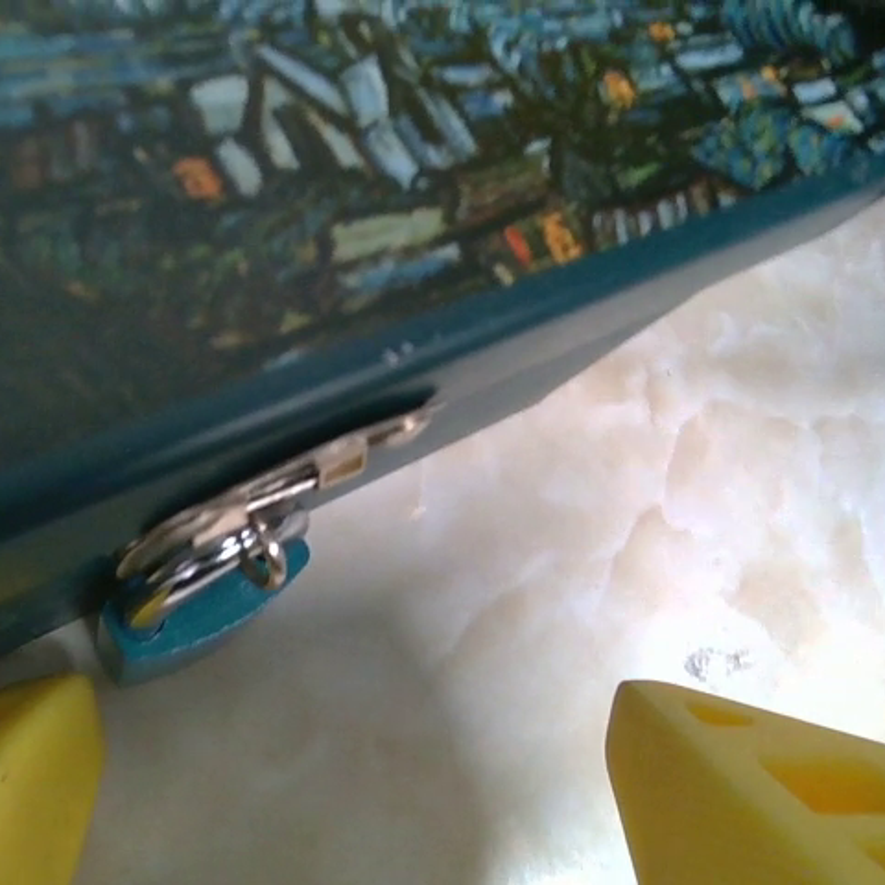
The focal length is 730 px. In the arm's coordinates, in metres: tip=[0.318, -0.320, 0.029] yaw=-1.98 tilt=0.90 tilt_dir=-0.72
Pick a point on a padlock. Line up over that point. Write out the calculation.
Padlock: pixel (203, 616)
Going straight down, the gripper lands at: (317, 716)
Error right in the picture: about -0.022 m
Error up in the picture: about 0.010 m
Picture right, in the arm's axes = (cos(yaw), sin(yaw)) = (cos(-1.98), sin(-1.98)) = (-0.398, -0.917)
Picture up, in the arm's axes = (-sin(yaw), cos(yaw)) = (0.917, -0.398)
Move = error right * picture right + error up * picture up = -0.022 * (-0.398, -0.917) + 0.010 * (0.917, -0.398) = (0.018, 0.016) m
Target = tip + move = (0.318, -0.320) + (0.018, 0.016) = (0.336, -0.304) m
Distance to move = sqrt(0.018^2 + 0.016^2) = 0.024 m
Already lined up (within 0.02 m)? 0.024 >= 0.02, so no
